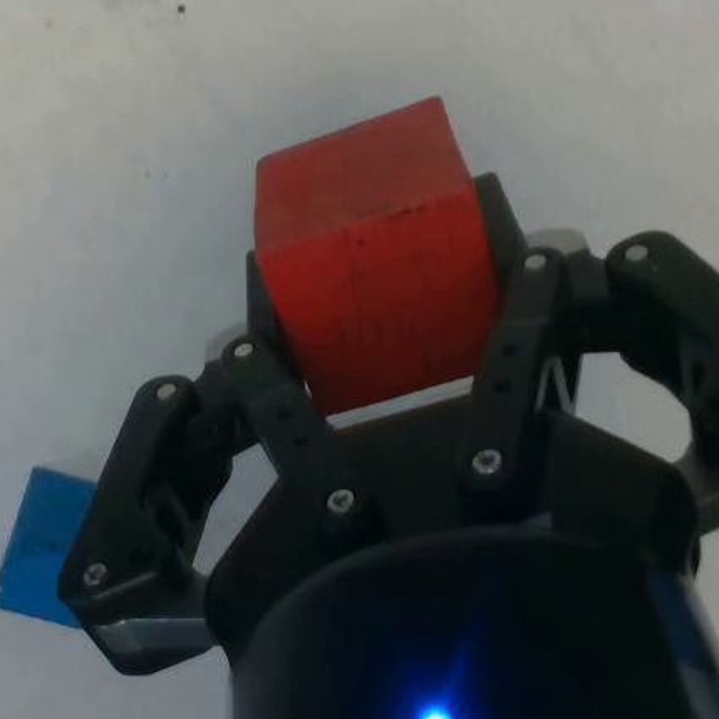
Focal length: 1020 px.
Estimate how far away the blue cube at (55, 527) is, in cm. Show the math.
True size ≈ 6.9 cm
Edges: (33, 618), (68, 475)
Size in the image = sqrt((68 - 33)^2 + (618 - 475)^2) = 147 px
Distance from the camera = focal length * true size / size in the image = 1020 * 6.9 / 147 = 47.9 cm
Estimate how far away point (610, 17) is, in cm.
35.7
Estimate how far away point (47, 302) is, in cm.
43.5
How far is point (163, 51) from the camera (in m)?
0.37
